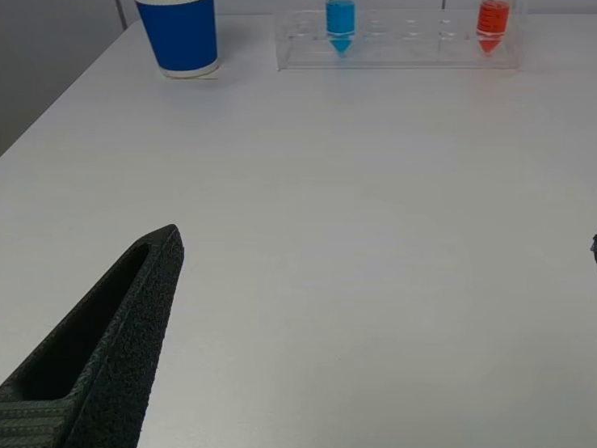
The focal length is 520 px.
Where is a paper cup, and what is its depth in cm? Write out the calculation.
Position in the image: (182, 52)
Edge pixels: (143, 23), (214, 18)
Size in pixels = sqrt((214 - 143)^2 + (23 - 18)^2) = 71 px
Physical size ≈ 6.4 cm
Distance from the camera = focal length * physical size / size in pixels = 520 * 6.4 / 71 = 46.9 cm
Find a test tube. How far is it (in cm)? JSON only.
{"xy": [341, 10], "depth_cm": 50.3}
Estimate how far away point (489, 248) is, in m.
0.315
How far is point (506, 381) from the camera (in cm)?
24.6
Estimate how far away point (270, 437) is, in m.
0.227
